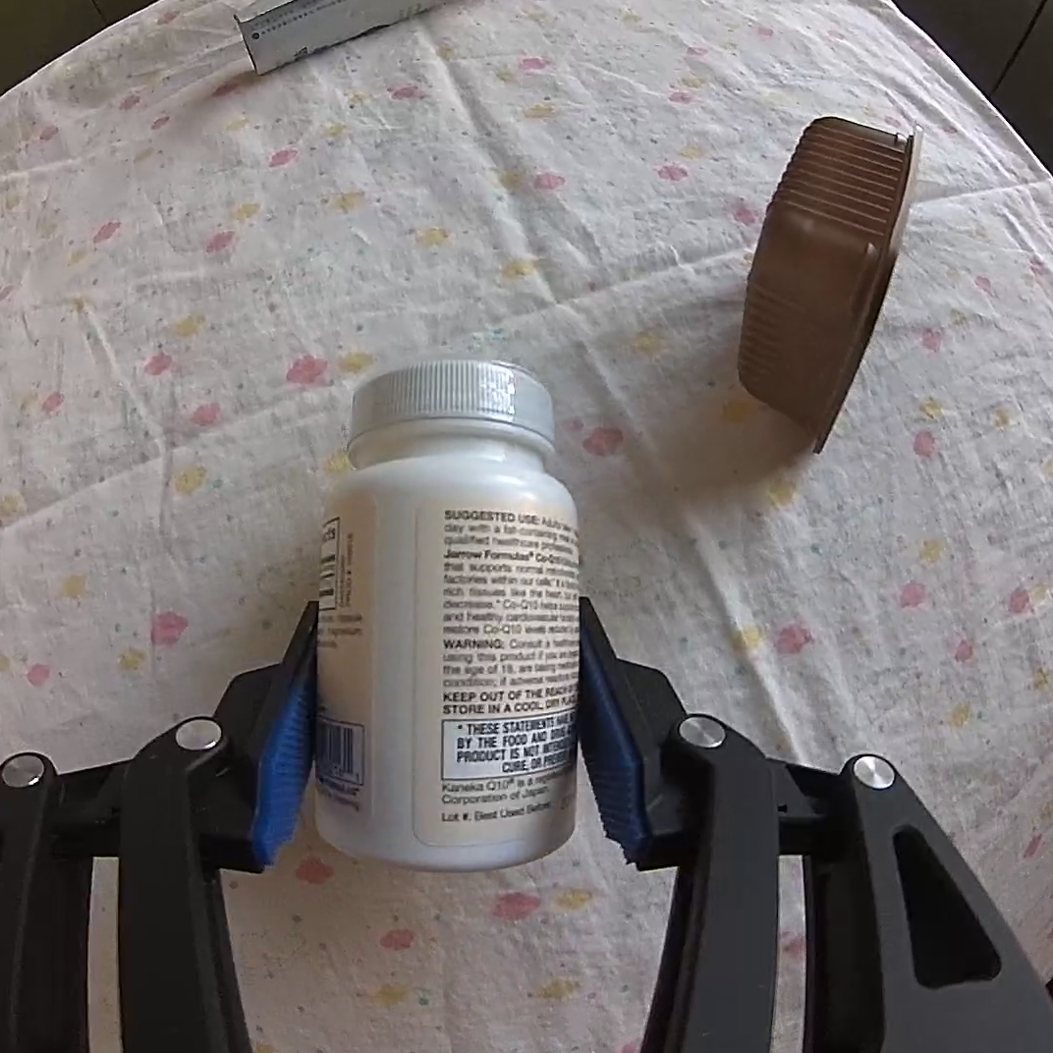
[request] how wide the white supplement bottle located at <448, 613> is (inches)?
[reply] 1.7 in
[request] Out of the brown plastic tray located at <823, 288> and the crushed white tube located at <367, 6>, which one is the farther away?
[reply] the crushed white tube
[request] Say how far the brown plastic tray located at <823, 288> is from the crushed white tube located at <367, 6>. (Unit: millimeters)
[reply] 202 mm
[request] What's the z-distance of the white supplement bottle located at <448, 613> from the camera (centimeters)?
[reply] 8.6 cm
